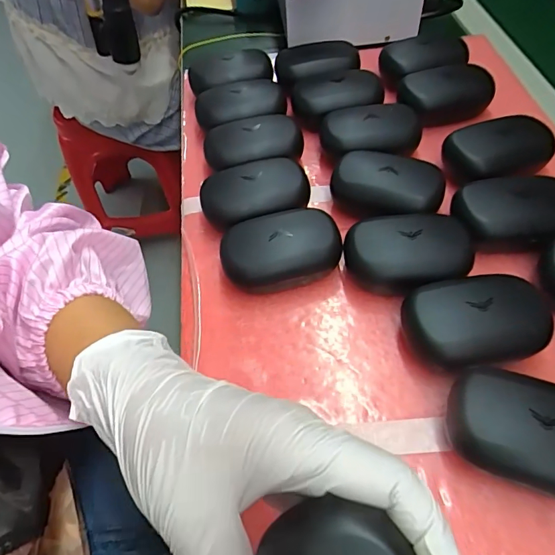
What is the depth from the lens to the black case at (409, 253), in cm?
30.6
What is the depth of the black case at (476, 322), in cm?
27.4
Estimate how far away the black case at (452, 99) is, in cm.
41.1
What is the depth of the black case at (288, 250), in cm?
31.9
